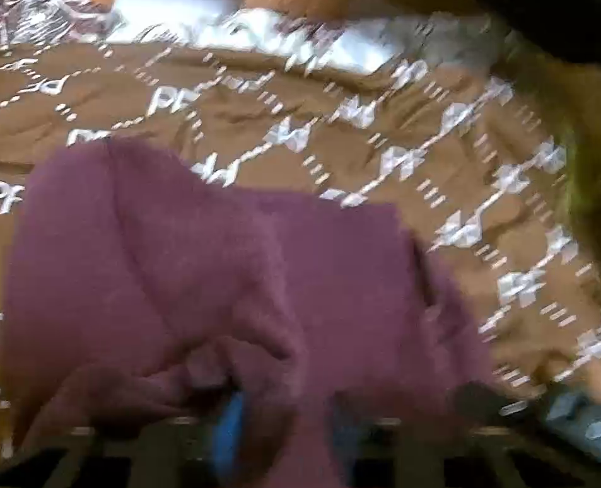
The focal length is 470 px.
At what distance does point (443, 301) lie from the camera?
30.4 centimetres

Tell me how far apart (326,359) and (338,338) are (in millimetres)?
18

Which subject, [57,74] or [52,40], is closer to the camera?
[57,74]

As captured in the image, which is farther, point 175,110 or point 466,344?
point 175,110

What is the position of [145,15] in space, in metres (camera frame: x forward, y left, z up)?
(0.465, 0.171, 0.262)

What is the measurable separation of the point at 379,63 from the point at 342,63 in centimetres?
3.6

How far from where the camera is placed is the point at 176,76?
0.351 m

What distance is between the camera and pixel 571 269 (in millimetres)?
350

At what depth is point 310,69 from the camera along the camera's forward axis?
0.386 meters

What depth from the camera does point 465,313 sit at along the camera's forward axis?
294 millimetres

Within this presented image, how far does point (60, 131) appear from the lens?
0.941 ft

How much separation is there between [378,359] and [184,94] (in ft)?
0.781

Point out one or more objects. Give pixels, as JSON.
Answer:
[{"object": "maroon garment", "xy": [182, 280]}]

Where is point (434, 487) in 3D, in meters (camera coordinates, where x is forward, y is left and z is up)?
(0.071, -0.024, -0.041)

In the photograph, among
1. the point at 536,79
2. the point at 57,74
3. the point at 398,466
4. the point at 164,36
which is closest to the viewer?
the point at 398,466

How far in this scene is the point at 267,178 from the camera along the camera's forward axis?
13.56 inches

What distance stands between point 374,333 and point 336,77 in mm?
227

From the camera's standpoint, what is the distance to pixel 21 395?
7.87 inches
